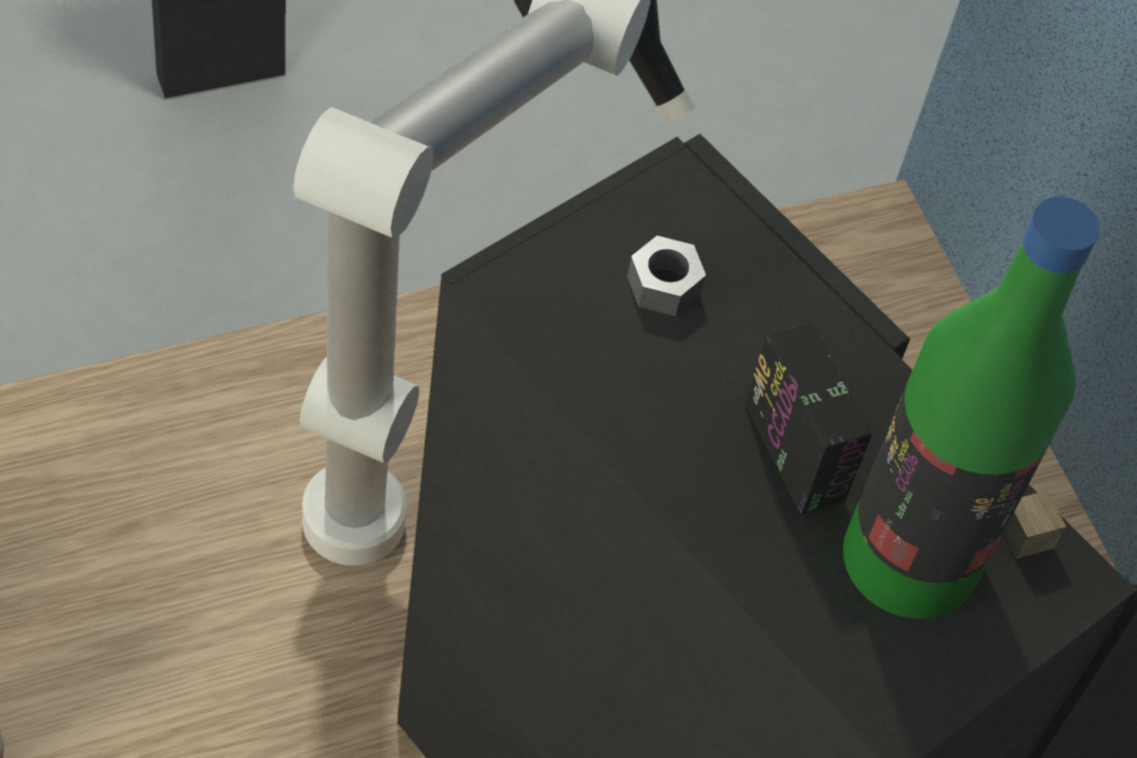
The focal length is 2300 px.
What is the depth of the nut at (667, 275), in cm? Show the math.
Real size ≈ 4.4 cm
Edge pixels: (630, 266), (703, 285)
Size in the image = √((703 − 630)² + (285 − 266)²) = 75 px
Distance from the camera = focal length × real size / size in the image = 2300 × 4.4 / 75 = 134.9 cm
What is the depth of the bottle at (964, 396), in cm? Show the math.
Real size ≈ 7.4 cm
Edge pixels: (913, 370), (1050, 441)
Size in the image = √((1050 − 913)² + (441 − 370)²) = 154 px
Distance from the camera = focal length × real size / size in the image = 2300 × 7.4 / 154 = 110.5 cm
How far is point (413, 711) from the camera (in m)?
1.776
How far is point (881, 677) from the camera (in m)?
1.220
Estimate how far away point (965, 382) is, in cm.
108.3
